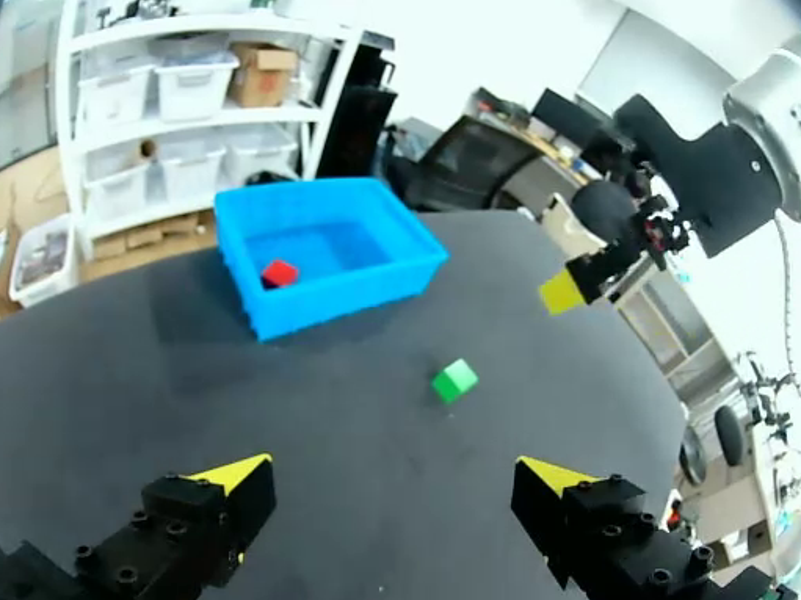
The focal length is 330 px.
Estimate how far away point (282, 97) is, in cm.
103.1
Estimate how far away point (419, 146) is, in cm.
164.4
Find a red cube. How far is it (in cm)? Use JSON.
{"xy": [279, 273], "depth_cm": 31.9}
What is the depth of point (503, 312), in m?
0.477
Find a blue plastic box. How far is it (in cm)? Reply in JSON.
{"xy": [364, 253], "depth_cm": 43.2}
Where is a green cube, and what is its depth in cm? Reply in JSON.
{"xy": [458, 378], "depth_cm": 32.8}
